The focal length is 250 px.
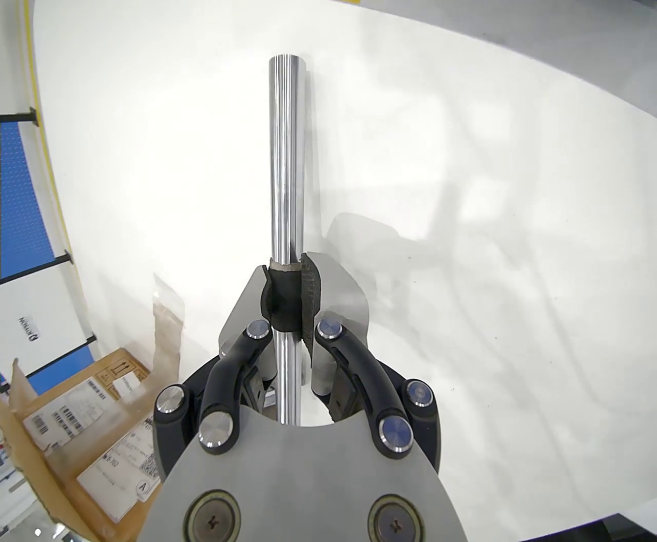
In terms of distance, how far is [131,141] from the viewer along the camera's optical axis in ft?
0.591

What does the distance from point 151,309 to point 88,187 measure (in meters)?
0.146

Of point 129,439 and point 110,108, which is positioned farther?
point 129,439

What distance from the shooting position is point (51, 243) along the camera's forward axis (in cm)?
235.3

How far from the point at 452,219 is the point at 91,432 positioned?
1.483 ft

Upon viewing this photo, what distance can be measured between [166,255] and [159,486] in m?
0.269

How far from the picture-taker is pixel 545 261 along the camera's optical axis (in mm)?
83

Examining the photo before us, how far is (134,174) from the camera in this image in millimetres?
195

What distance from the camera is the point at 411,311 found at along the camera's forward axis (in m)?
0.119

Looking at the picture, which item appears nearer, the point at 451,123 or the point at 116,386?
the point at 451,123

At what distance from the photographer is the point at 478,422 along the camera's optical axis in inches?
4.77

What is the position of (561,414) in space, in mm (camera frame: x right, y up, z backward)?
(114, -69, -98)

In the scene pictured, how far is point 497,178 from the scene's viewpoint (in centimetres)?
8.2

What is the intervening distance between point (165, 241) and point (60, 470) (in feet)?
1.005

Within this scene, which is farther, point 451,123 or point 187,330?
point 187,330

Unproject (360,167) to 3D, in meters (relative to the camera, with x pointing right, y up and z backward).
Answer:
(0.020, 0.041, -0.105)

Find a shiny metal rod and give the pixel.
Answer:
(285,153)

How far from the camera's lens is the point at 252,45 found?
0.108 m
